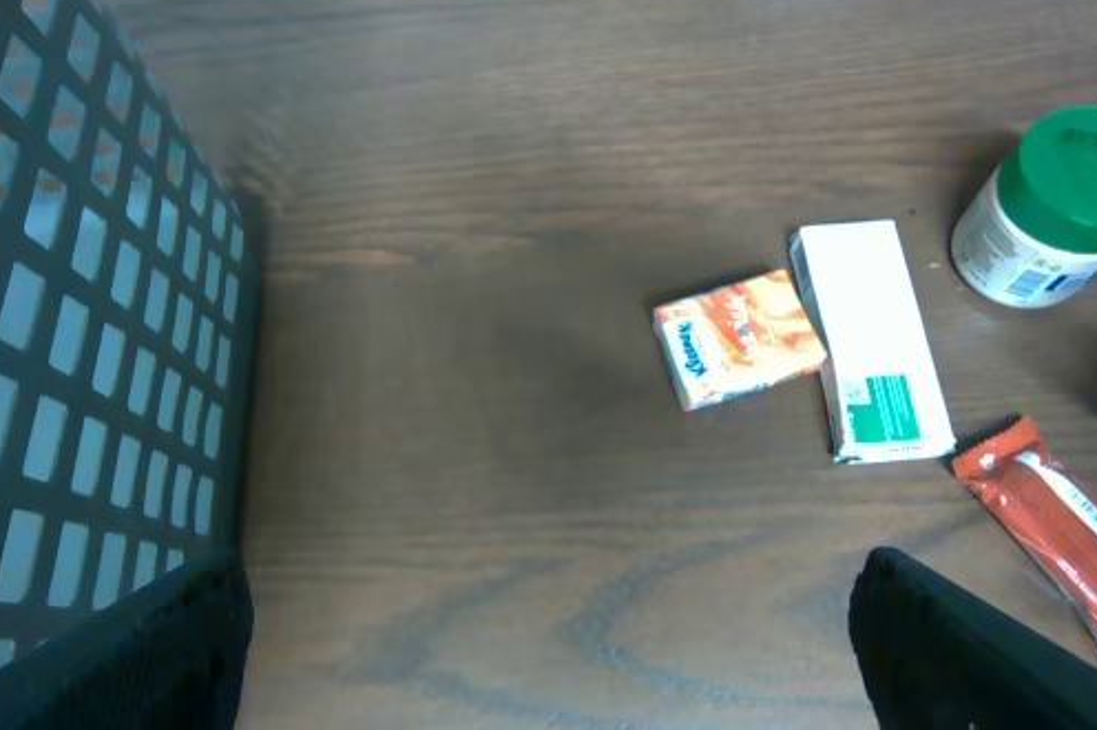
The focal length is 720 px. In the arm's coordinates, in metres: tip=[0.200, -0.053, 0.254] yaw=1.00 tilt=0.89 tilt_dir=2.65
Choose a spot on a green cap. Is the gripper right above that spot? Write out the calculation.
Green cap: pixel (1091, 180)
Going straight down, the gripper lands at: (601, 641)
Gap right in the image ≈ 0.222 m
Gap up in the image ≈ 0.184 m
Image right, in the arm's axes = (cos(yaw), sin(yaw)) = (cos(1.00), sin(1.00)) = (0.540, 0.841)
Image up, in the arm's axes = (-sin(yaw), cos(yaw)) = (-0.841, 0.540)
Move = gap right · image right + gap up · image up = 0.222 · (0.540, 0.841) + 0.184 · (-0.841, 0.540) = (-0.035, 0.286) m
Target = tip + move = (0.200, -0.053) + (-0.035, 0.286) = (0.165, 0.233) m
Distance to move = √((-0.035)² + 0.286²) = 0.288 m
Lined up (within 0.02 m)? 0.288 ≥ 0.02, so no
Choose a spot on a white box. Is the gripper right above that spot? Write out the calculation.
White box: pixel (890, 423)
Going straight down, the gripper lands at: (601, 641)
Gap right in the image ≈ 0.140 m
Gap up in the image ≈ 0.095 m
Image right, in the arm's axes = (cos(yaw), sin(yaw)) = (cos(1.00), sin(1.00)) = (0.540, 0.841)
Image up, in the arm's axes = (-sin(yaw), cos(yaw)) = (-0.841, 0.540)
Move = gap right · image right + gap up · image up = 0.140 · (0.540, 0.841) + 0.095 · (-0.841, 0.540) = (-0.004, 0.169) m
Target = tip + move = (0.200, -0.053) + (-0.004, 0.169) = (0.196, 0.116) m
Distance to move = √((-0.004)² + 0.169²) = 0.169 m
Lined up (within 0.02 m)? 0.169 ≥ 0.02, so no
